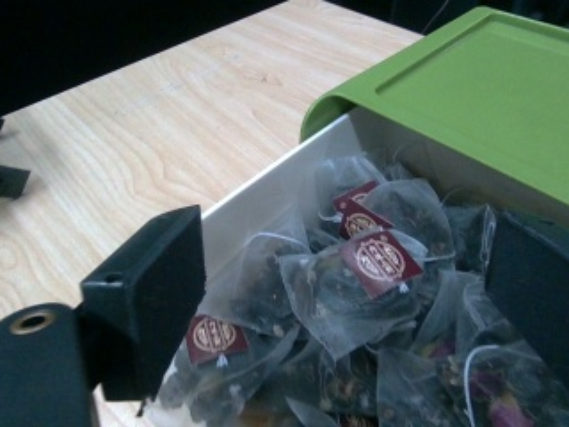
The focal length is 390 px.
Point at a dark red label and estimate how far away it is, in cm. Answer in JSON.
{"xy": [361, 219], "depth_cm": 14.4}
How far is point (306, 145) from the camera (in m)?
0.153
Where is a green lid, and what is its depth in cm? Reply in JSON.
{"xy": [555, 102], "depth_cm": 15.4}
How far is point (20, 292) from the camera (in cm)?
24.3
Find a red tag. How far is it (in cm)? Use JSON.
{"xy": [381, 264], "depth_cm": 12.1}
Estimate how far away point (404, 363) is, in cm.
13.3
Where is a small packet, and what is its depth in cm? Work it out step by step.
Position in the image: (402, 200)
Endpoints: (382, 184), (450, 238)
Apparent size = √((450 - 382)² + (238 - 184)²) = 87 px
Real size ≈ 3.4 cm
Depth = focal length · real size / apparent size = 390 · 3.4 / 87 = 15.2 cm
